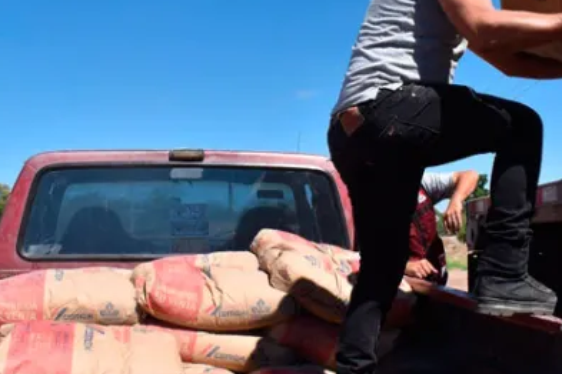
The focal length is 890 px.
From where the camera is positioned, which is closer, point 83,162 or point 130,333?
point 130,333

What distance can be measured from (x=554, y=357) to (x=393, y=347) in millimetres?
1318

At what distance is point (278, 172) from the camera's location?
14.3ft

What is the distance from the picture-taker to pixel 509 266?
2703 millimetres

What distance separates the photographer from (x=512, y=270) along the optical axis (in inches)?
106

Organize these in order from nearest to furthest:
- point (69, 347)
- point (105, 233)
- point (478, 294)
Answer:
1. point (478, 294)
2. point (69, 347)
3. point (105, 233)

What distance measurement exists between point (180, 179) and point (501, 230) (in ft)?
6.35

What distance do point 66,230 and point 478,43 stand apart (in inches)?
95.1

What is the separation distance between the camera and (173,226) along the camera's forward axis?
4.32 m

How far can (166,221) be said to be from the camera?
4315 millimetres

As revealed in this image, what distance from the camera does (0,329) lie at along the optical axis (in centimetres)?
350

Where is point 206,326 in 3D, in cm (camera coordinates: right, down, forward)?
(-30, 56, 362)

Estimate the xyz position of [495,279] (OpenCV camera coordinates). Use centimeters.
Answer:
(65, 28, 271)

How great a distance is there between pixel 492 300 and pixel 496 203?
0.33m

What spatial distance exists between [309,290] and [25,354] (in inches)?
43.0

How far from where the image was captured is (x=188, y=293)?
3.60 metres

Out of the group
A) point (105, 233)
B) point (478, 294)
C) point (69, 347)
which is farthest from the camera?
point (105, 233)

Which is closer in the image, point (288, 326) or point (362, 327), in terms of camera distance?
point (362, 327)

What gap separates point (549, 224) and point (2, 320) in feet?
8.04

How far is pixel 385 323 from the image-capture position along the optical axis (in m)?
3.61

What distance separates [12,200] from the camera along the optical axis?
4219 millimetres

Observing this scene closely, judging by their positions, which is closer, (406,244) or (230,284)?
(406,244)

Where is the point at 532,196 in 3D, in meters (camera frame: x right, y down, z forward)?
(0.81, 0.03, 2.84)
